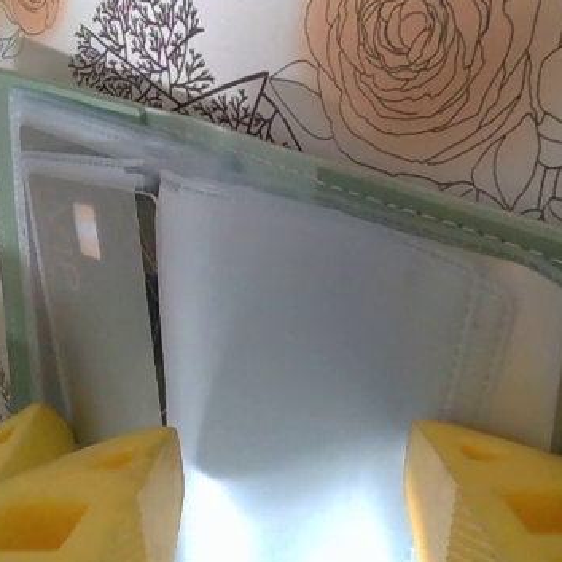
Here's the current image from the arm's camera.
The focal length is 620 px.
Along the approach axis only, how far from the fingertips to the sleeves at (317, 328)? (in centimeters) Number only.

1.3

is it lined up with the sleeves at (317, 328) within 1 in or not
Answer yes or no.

yes

